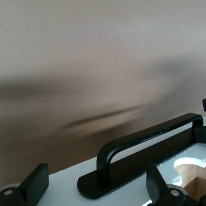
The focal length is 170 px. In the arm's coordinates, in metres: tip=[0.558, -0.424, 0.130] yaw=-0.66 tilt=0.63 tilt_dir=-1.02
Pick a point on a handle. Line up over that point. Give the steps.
Handle: at (141, 141)
Going straight down, the gripper lands at: (97, 167)
Offset right in the picture: about 0.043 m
Offset up in the picture: about 0.022 m
Picture right, in the arm's axes = (cos(yaw), sin(yaw)) = (cos(-0.66), sin(-0.66)) = (0.790, -0.613)
Picture up, in the arm's axes = (-sin(yaw), cos(yaw)) = (0.613, 0.790)
Move = offset right * picture right + offset up * picture up = 0.043 * (0.790, -0.613) + 0.022 * (0.613, 0.790) = (0.047, -0.009) m
New position = tip + move = (0.558, -0.424) + (0.047, -0.009) = (0.605, -0.433) m
Length of the move = sqrt(0.047^2 + (-0.009)^2) = 0.048 m
Already lined up (within 0.02 m)? 0.048 >= 0.02, so no
